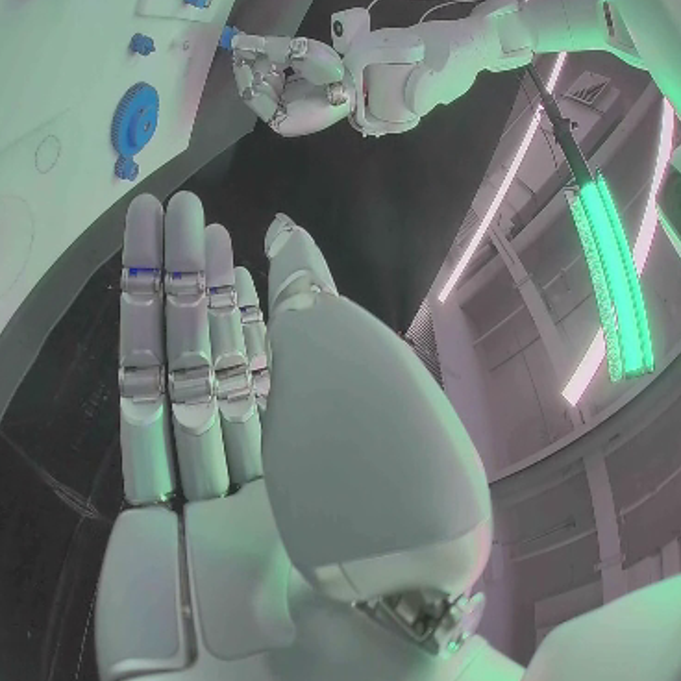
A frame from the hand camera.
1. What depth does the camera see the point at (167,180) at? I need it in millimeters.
301 millimeters
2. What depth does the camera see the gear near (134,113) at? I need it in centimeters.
13.7 centimeters
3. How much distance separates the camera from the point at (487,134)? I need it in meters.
0.931 meters
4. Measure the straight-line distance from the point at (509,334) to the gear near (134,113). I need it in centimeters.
301.8 centimeters
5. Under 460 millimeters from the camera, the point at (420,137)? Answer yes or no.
No
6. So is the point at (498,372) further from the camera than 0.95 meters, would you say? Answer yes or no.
Yes
